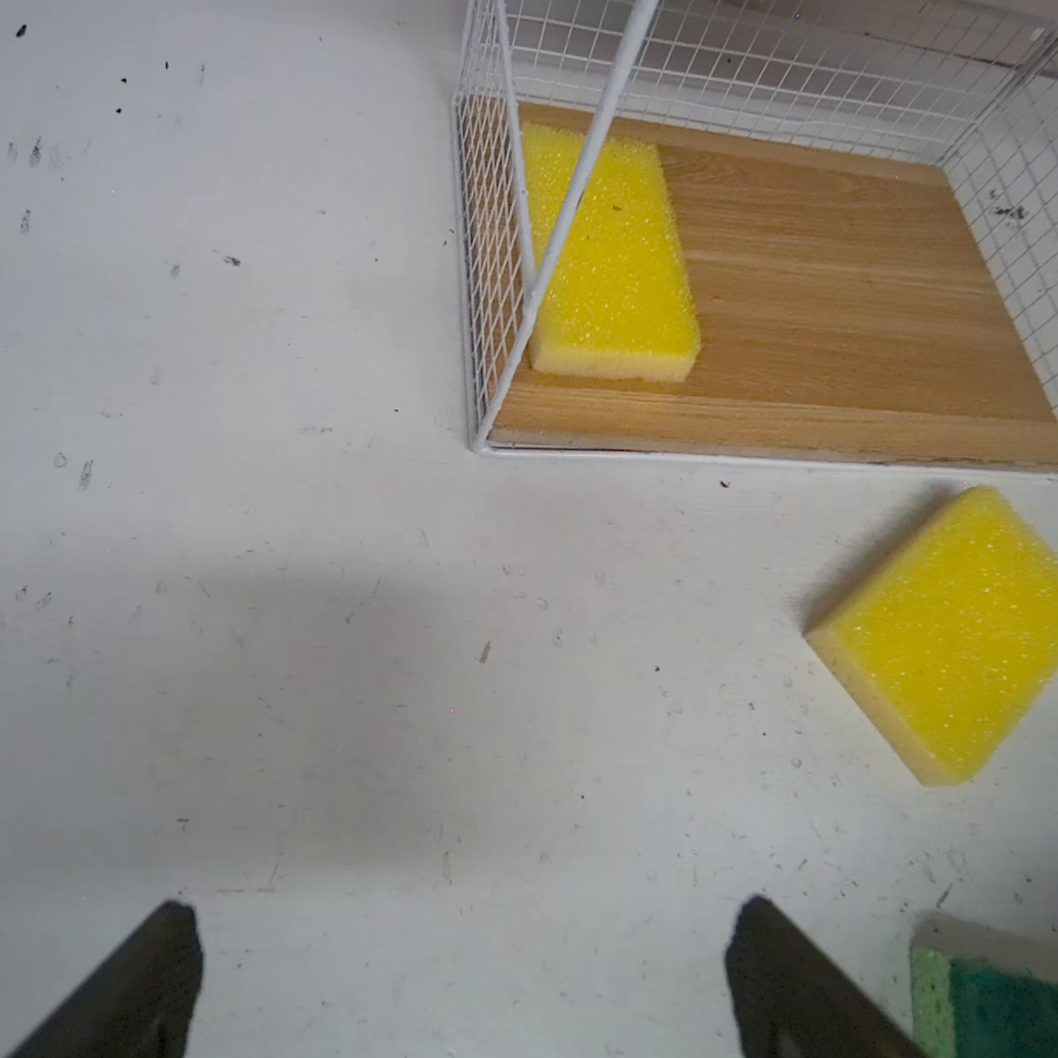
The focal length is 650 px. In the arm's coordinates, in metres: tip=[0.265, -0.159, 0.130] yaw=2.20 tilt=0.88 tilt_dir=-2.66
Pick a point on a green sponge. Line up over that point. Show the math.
Green sponge: pixel (1039, 1047)
Going straight down, the gripper lands at: (380, 889)
Error right in the image: about 0.208 m
Error up in the image: about -0.044 m
Image right, in the arm's axes = (cos(yaw), sin(yaw)) = (cos(2.20), sin(2.20)) = (-0.589, 0.808)
Image up, in the arm's axes = (-sin(yaw), cos(yaw)) = (-0.808, -0.589)
Move = error right * image right + error up * image up = 0.208 * (-0.589, 0.808) + (-0.044) * (-0.808, -0.589) = (-0.087, 0.194) m
Target = tip + move = (0.265, -0.159) + (-0.087, 0.194) = (0.178, 0.035) m
Distance to move = sqrt((-0.087)^2 + 0.194^2) = 0.213 m
Lined up already (within 0.02 m)? 0.213 >= 0.02, so no
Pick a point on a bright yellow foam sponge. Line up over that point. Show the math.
Bright yellow foam sponge: pixel (950, 638)
Going straight down, the gripper lands at: (380, 889)
Error right in the image: about 0.220 m
Error up in the image: about 0.083 m
Image right, in the arm's axes = (cos(yaw), sin(yaw)) = (cos(2.20), sin(2.20)) = (-0.589, 0.808)
Image up, in the arm's axes = (-sin(yaw), cos(yaw)) = (-0.808, -0.589)
Move = error right * image right + error up * image up = 0.220 * (-0.589, 0.808) + 0.083 * (-0.808, -0.589) = (-0.197, 0.129) m
Target = tip + move = (0.265, -0.159) + (-0.197, 0.129) = (0.068, -0.030) m
Distance to move = sqrt((-0.197)^2 + 0.129^2) = 0.235 m
Lined up already (within 0.02 m)? 0.235 >= 0.02, so no
